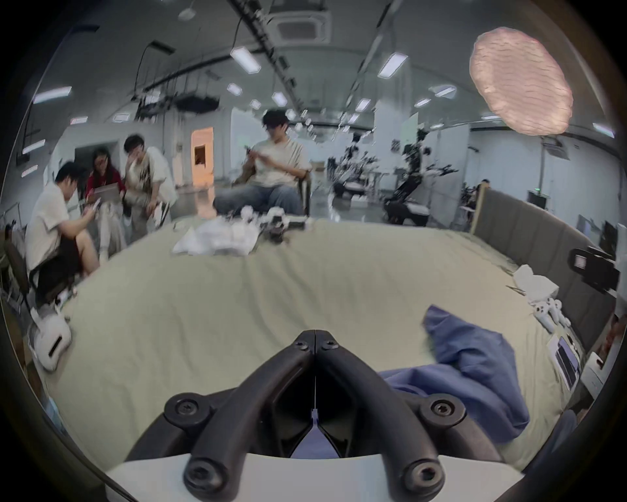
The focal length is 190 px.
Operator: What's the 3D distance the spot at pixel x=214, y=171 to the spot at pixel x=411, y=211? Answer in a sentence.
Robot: A string stretched from the spot at pixel x=214, y=171 to the spot at pixel x=411, y=211 would measure 6791 mm.
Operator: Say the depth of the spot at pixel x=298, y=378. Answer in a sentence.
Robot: Looking through the camera, the spot at pixel x=298, y=378 is about 72 mm away.
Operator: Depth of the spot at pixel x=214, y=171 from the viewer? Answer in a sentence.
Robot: The range from the camera to the spot at pixel x=214, y=171 is 5990 mm.
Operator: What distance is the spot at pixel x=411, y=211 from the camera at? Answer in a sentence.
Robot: The camera's distance to the spot at pixel x=411, y=211 comes out to 2366 mm.
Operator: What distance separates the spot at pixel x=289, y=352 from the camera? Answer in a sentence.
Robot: From the lens, the spot at pixel x=289, y=352 is about 81 mm away.
